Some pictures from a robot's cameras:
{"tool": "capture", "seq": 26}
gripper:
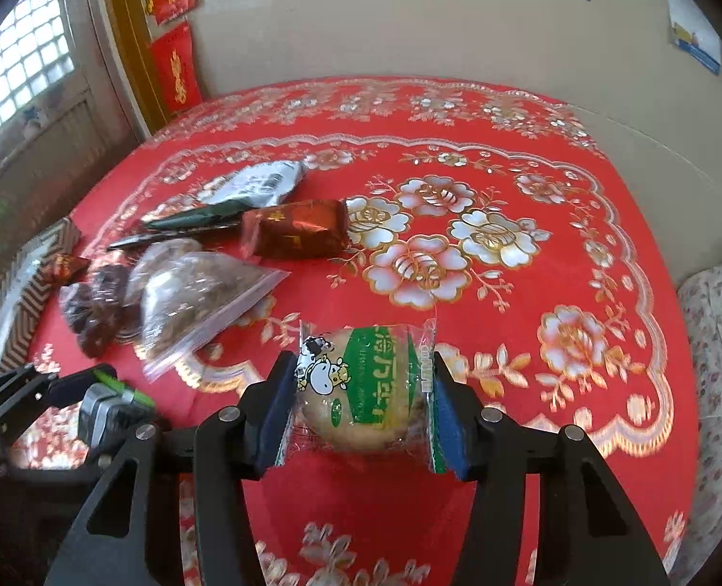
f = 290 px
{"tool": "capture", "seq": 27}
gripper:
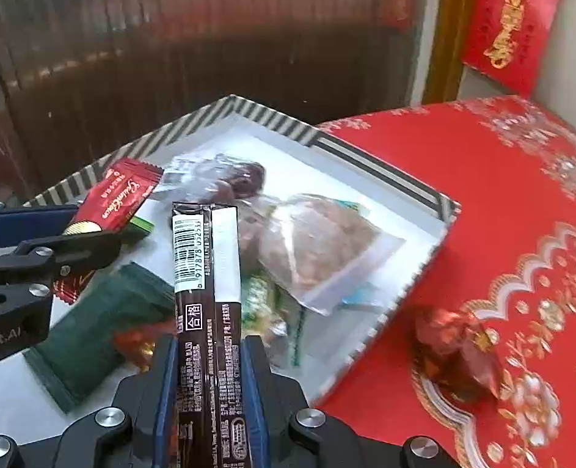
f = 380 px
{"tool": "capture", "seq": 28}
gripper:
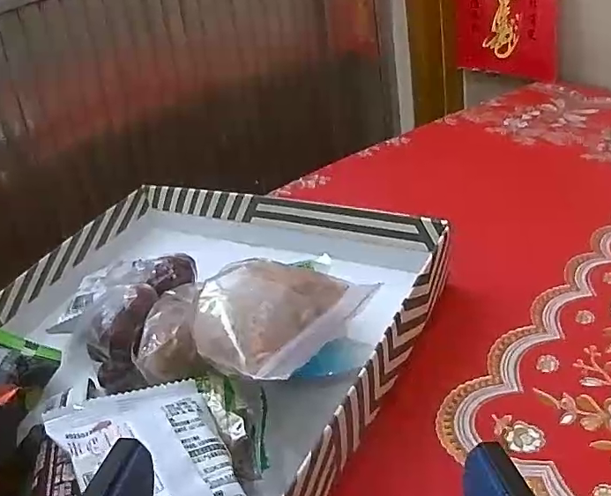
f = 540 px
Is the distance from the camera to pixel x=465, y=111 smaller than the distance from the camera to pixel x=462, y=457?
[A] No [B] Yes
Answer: A
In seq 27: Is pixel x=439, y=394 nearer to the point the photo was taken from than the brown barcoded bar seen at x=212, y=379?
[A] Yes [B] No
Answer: B
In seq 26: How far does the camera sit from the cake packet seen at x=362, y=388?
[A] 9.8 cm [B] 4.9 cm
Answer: A
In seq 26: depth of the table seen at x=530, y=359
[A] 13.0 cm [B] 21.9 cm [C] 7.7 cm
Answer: A
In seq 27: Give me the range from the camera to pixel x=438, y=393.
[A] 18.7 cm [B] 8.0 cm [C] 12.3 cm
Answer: A
